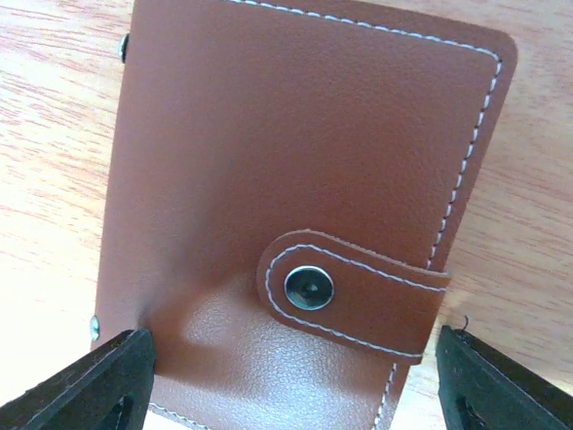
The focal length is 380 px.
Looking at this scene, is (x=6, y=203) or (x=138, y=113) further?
(x=6, y=203)

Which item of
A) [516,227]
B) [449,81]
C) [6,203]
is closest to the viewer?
[449,81]

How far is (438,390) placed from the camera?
0.092 metres

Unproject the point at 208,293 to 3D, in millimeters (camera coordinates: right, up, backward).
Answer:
(-17, -17, -86)

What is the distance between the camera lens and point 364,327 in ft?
0.251

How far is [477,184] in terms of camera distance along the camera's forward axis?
3.38 inches

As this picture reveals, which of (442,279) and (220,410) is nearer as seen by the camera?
(442,279)

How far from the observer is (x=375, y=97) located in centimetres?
6.9

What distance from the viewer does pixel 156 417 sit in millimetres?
120

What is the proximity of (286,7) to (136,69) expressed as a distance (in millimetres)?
34

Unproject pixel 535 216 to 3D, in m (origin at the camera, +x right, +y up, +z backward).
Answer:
(0.056, 0.000, -0.085)

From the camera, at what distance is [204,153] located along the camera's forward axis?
79mm

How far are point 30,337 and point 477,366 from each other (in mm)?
130

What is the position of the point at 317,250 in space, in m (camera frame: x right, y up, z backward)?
(0.006, -0.007, -0.074)

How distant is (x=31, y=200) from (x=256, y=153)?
0.253 feet

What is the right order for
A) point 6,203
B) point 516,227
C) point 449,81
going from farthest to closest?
1. point 6,203
2. point 516,227
3. point 449,81

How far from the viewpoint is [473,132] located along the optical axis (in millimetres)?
67

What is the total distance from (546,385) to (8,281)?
14.2cm

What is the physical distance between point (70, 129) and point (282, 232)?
68 mm

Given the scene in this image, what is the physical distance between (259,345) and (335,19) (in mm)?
68

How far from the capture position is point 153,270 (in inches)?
3.49

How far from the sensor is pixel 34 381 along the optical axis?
127 millimetres

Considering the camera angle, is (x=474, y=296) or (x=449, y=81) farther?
(x=474, y=296)
